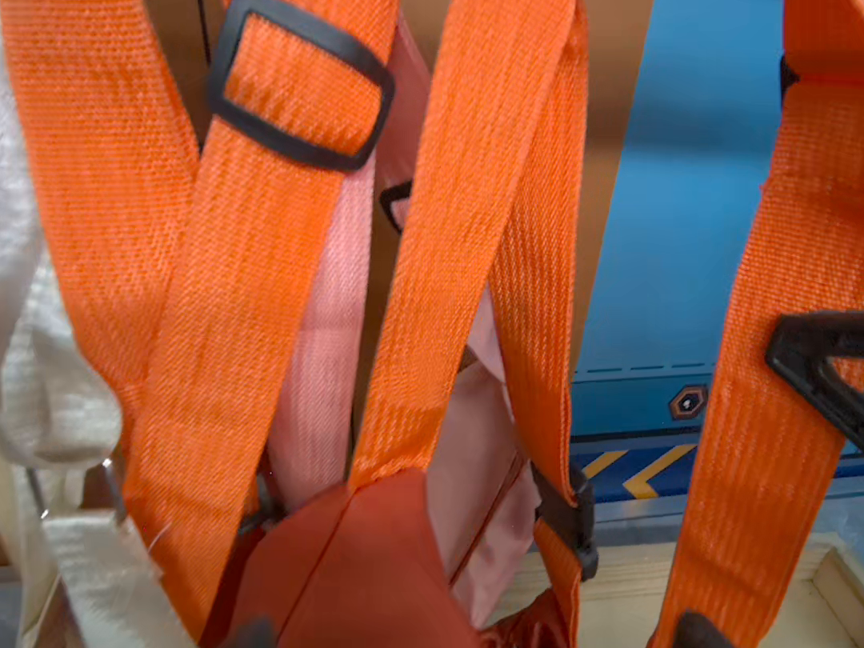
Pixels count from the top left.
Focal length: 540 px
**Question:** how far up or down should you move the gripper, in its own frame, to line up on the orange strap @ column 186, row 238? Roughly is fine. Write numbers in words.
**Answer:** forty-six millimetres up

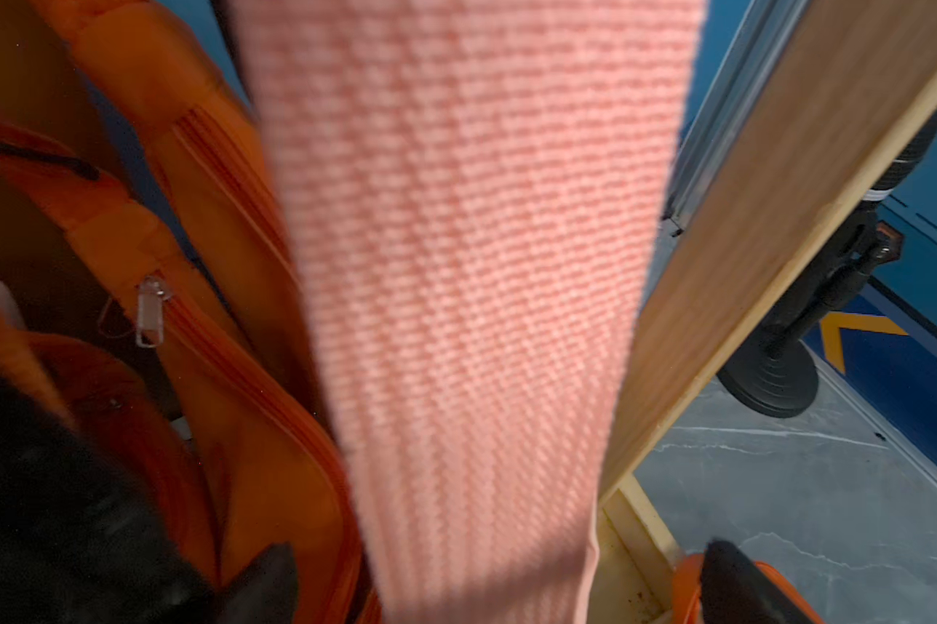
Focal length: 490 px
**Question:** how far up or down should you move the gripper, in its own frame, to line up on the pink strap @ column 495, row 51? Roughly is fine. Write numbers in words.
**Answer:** eighty-six millimetres up

